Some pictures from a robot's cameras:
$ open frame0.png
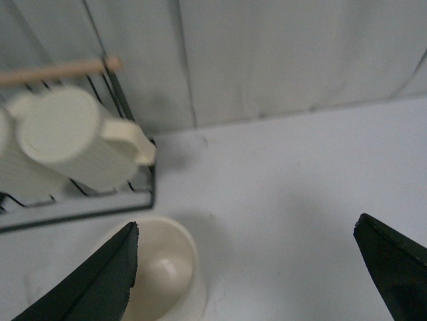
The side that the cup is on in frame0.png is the left.
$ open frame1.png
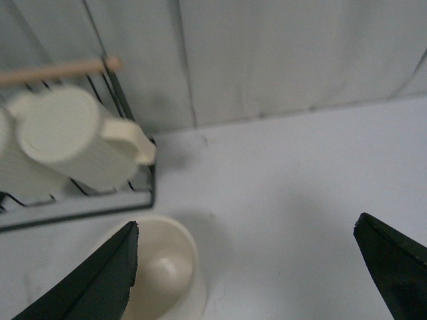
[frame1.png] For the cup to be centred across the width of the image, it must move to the right.
